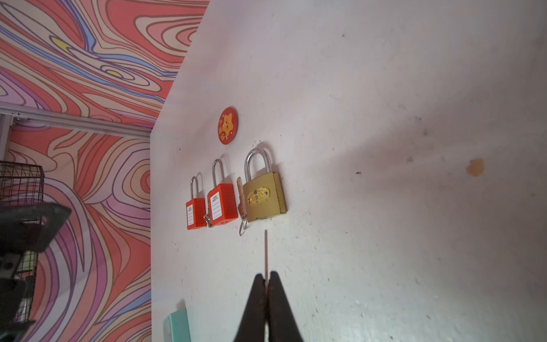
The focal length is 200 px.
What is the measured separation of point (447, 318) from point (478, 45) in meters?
0.130

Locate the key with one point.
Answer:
[266,251]

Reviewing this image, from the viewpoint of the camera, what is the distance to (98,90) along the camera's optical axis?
22.05 inches

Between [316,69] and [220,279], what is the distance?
27.9 centimetres

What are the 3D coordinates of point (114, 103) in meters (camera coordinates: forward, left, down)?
(0.616, 0.525, -0.208)

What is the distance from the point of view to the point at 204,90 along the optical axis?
358 millimetres

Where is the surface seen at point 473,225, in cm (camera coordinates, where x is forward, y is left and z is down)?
(10.0, -9.7, 2.5)

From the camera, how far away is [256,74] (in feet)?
0.785

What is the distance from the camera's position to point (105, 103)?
2.001ft

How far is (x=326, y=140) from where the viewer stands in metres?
0.162

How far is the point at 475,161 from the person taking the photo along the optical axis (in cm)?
10.1

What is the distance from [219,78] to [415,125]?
284mm

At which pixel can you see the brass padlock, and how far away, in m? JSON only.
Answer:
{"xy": [263, 195], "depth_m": 0.195}

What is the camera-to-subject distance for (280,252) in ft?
0.644

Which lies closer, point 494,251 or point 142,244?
point 494,251

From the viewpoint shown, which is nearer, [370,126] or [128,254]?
[370,126]

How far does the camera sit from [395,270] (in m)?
0.123

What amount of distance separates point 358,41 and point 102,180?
85.0 cm

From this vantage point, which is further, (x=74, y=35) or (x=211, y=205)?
(x=74, y=35)
